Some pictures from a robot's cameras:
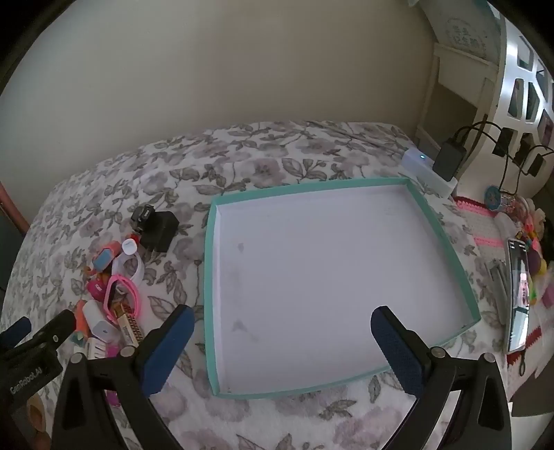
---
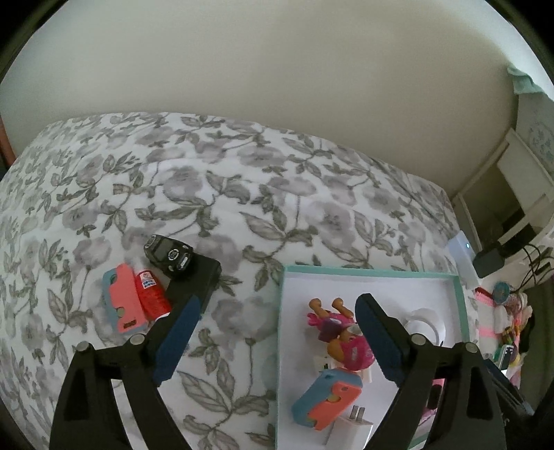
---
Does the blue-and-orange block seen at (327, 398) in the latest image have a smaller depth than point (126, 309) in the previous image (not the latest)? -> yes
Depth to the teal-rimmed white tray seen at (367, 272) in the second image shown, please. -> approximately 8.7 inches
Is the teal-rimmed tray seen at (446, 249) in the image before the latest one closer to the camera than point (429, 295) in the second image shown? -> yes
